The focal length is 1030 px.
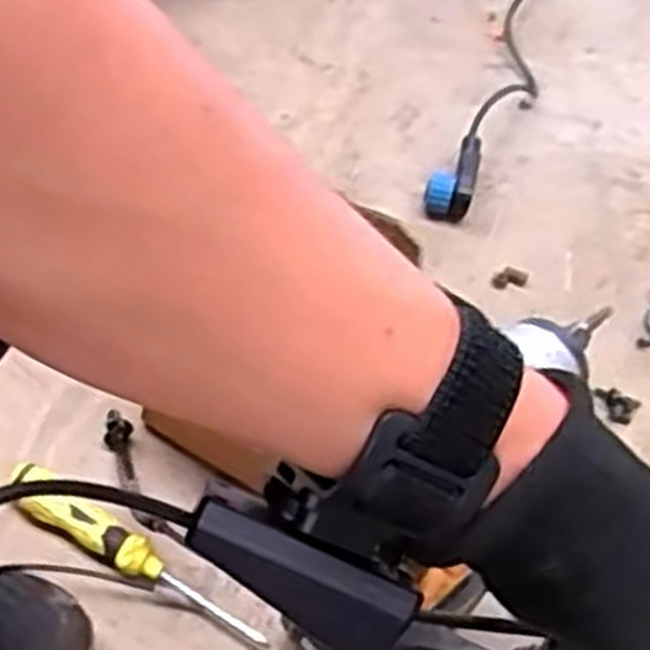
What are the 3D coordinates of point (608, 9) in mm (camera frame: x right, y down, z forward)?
(266, -296, 1041)

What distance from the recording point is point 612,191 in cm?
92.9

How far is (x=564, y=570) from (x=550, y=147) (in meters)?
0.714

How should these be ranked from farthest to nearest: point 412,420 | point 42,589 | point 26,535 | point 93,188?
point 26,535 > point 42,589 > point 412,420 > point 93,188

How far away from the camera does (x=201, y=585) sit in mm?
669

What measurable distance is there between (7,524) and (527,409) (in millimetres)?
494

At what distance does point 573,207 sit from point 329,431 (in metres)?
0.704

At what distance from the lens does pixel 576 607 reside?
282mm

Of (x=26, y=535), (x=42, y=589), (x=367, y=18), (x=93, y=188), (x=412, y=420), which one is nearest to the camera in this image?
(x=93, y=188)

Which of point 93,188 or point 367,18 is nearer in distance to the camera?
point 93,188

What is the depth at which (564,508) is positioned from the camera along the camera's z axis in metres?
0.270

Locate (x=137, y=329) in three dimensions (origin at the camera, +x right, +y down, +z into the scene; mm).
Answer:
(-44, 1, 238)

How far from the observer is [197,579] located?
0.671 meters

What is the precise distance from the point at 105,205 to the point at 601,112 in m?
0.836

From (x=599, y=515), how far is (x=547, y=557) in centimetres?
2.0

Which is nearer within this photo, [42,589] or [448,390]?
[448,390]

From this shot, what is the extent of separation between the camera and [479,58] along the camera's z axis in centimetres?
98.5

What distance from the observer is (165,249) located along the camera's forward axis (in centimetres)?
22.6

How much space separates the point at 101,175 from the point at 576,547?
0.516 feet

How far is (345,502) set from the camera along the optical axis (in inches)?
10.52

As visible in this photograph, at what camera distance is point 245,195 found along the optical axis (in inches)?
9.03

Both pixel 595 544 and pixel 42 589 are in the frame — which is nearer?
pixel 595 544

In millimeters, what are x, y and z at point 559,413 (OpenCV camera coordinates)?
(61, 24, 274)
